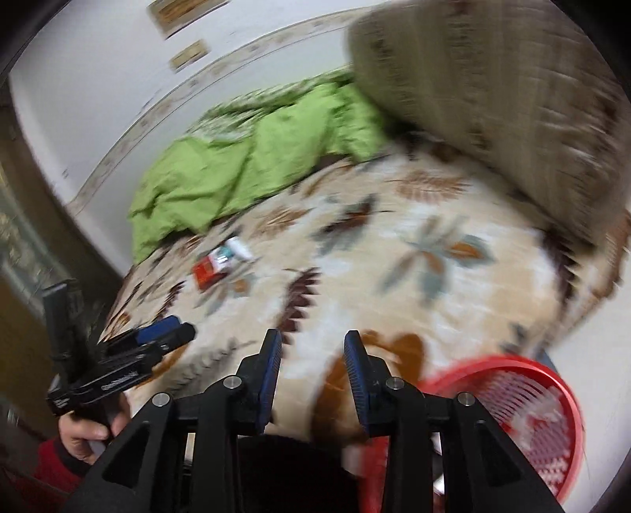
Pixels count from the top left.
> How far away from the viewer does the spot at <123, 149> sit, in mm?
797
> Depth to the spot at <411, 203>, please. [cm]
39.2
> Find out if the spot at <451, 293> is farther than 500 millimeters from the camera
No.
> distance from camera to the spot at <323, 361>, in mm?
257
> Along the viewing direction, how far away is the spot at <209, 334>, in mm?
377
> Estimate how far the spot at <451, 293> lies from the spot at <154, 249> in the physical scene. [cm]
101.1
